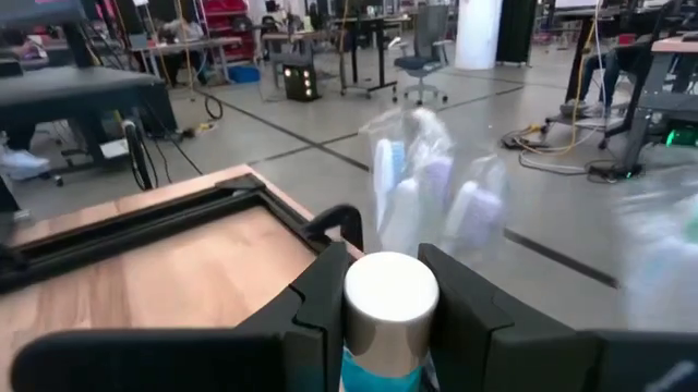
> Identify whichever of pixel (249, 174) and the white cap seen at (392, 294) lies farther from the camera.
Pixel (249, 174)
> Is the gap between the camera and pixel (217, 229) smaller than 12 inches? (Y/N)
N
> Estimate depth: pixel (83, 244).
Roughly 441 millimeters
